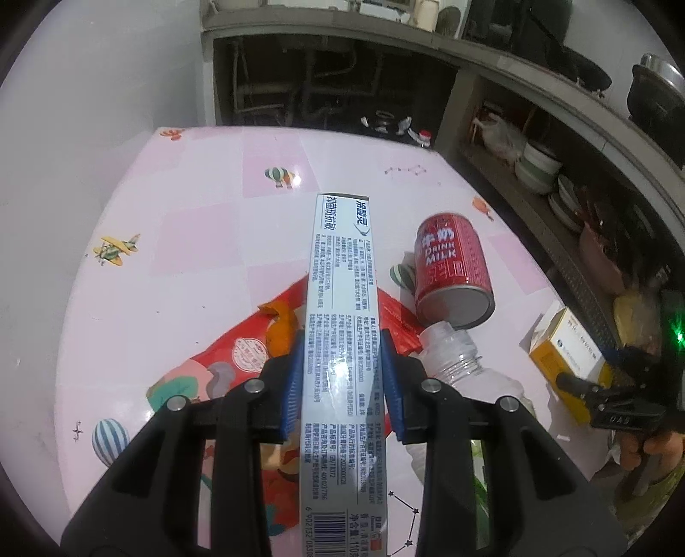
**Question:** hey which is further back, the red snack wrapper seen at <240, 356> or the long grey toothpaste box seen at <341, 274>
Reply in plain English.
**Answer:** Of the red snack wrapper seen at <240, 356> and the long grey toothpaste box seen at <341, 274>, the one sitting further away is the red snack wrapper.

**Question:** Measure the red snack wrapper seen at <240, 356> to the long grey toothpaste box seen at <341, 274>, straight line. Report lengths in cm. Reply in plain English.
**Answer:** The vector from the red snack wrapper seen at <240, 356> to the long grey toothpaste box seen at <341, 274> has a length of 9.8 centimeters.

**Question:** Which of these two is further from the camera: the surface at <157, 151>, the pink table seen at <192, 240>? Reply in plain English.
**Answer:** Between the surface at <157, 151> and the pink table seen at <192, 240>, the more distant from the lens is the surface at <157, 151>.

